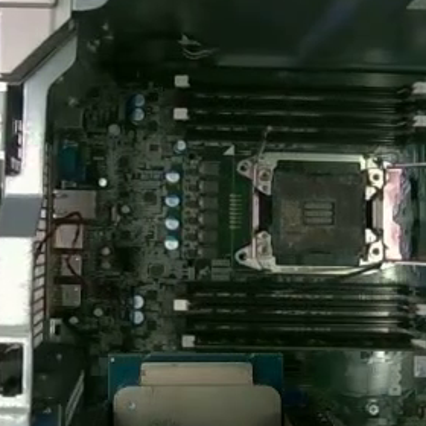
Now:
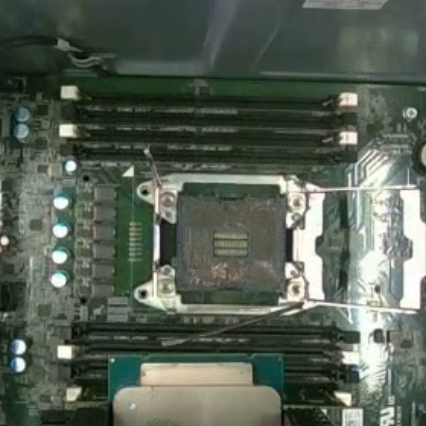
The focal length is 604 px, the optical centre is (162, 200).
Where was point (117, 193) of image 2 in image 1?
[219, 169]
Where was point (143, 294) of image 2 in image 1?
[242, 256]
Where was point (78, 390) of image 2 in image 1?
[192, 337]
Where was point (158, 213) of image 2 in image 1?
[256, 186]
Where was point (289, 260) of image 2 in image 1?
[369, 227]
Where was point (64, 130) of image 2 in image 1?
[178, 113]
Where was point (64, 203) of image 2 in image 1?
[176, 177]
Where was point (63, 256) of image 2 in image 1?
[175, 223]
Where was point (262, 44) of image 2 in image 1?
[358, 39]
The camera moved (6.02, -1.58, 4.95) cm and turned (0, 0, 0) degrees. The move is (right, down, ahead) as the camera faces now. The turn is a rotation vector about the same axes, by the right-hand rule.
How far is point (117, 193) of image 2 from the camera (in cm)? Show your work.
Match in image 1: (219, 169)
Lens distortion: small
With the camera's turn undone = (219, 169) rotated by (0, 0, 0) degrees = (219, 169)
Disparity in x = 219 - 117 = 102 px
Pixels from centre = 219 - 162 = 57 px
Depth = (focal length × move right - pixels from centre × move ahead) / disparity = (604 × 6.02 - 57 × 4.95) / 102 = (3636.08 - 282.15) / 102 = 3353.93 / 102 = 32.9 cm
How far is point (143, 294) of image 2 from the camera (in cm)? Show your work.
Match in image 1: (242, 256)
Lens distortion: small
With the camera's turn undone = (242, 256) rotated by (0, 0, 0) degrees = (242, 256)
Disparity in x = 242 - 143 = 99 px
Pixels from centre = 242 - 162 = 80 px
Depth = (focal length × move right - pixels from centre × move ahead) / disparity = (604 × 6.02 - 80 × 4.95) / 99 = (3636.08 - 396) / 99 = 3240.08 / 99 = 32.7 cm
